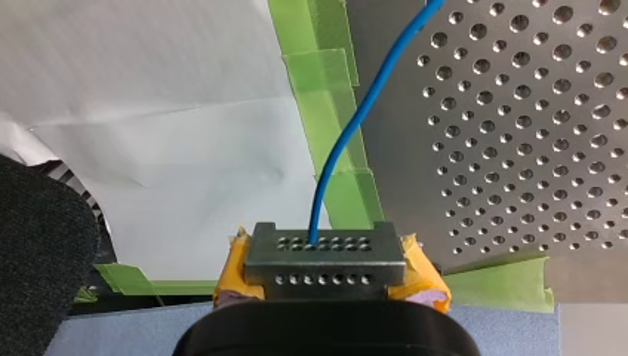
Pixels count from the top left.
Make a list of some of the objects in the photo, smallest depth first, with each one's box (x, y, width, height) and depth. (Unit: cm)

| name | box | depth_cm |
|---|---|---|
| green tape | [268, 0, 90, 86] | 25.9 |
| green tape | [284, 49, 83, 125] | 28.1 |
| white paper sheet | [0, 0, 315, 280] | 33.6 |
| green tape | [324, 169, 60, 59] | 34.4 |
| green tape | [444, 258, 110, 55] | 35.7 |
| green tape | [96, 264, 122, 31] | 51.0 |
| green tape | [74, 288, 24, 16] | 54.5 |

